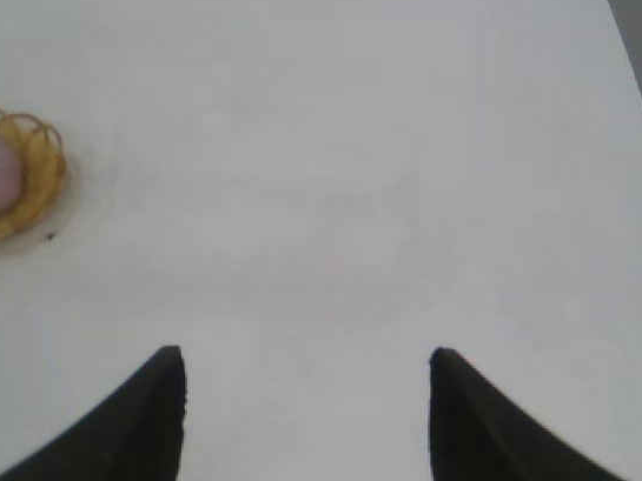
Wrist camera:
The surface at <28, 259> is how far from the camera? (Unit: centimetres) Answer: 45.3
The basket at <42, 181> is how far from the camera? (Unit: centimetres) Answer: 46.2
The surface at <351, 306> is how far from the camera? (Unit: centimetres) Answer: 43.6
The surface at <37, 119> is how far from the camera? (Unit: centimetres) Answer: 47.3
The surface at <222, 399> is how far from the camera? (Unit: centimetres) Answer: 40.0
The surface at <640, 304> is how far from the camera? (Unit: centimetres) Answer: 43.9
